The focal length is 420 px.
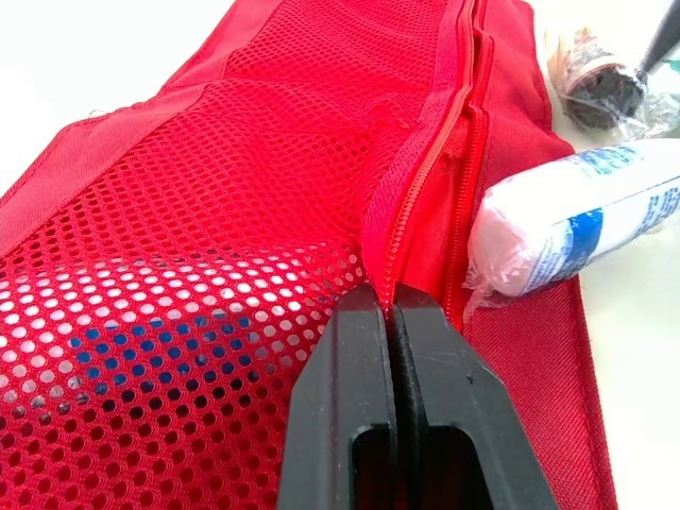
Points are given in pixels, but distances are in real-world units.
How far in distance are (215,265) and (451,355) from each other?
6.3 cm

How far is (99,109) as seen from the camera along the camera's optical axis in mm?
184

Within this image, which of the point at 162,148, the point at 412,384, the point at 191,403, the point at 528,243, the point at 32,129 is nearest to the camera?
the point at 412,384

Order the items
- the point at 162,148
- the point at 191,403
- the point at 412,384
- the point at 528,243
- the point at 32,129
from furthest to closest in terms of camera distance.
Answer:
the point at 32,129 → the point at 162,148 → the point at 528,243 → the point at 191,403 → the point at 412,384

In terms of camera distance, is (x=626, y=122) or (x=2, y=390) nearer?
(x=2, y=390)

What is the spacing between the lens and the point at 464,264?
11.7cm

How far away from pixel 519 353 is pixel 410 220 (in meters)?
0.045

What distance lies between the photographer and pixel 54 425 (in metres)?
0.079

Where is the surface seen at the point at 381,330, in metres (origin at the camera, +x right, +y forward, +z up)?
(0.007, 0.072, -0.013)

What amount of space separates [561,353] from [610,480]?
0.031m

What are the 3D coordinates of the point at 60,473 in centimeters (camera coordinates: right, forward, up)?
(-5.1, 7.5, -4.0)

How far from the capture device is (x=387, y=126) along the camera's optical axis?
0.140 metres

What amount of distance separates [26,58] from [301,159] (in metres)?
0.195

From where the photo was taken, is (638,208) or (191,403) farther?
(638,208)

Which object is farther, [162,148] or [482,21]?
[482,21]

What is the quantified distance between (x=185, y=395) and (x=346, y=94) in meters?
0.120

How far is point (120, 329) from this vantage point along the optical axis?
0.089 meters

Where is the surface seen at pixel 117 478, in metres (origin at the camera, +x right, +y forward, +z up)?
(-0.041, 0.075, -0.041)

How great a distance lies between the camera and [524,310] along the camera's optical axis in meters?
0.117

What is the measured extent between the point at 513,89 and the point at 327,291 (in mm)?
127

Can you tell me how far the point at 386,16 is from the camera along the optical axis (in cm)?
19.7

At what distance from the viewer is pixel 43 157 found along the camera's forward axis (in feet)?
0.492

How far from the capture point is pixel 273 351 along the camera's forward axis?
3.57 inches
